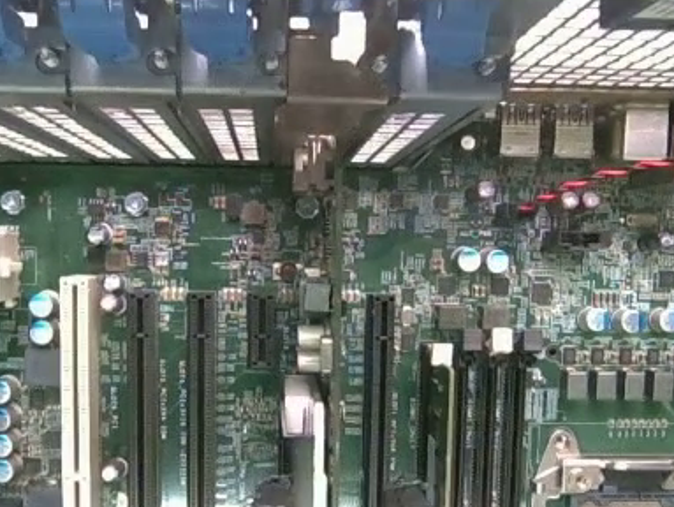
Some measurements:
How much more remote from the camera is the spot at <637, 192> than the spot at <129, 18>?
around 13.2 centimeters
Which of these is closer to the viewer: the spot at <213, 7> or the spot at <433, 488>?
the spot at <213, 7>
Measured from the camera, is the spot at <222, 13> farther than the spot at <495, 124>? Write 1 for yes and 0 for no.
0
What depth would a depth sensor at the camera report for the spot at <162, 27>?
around 12.5 centimeters
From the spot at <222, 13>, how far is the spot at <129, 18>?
around 1.6 centimeters
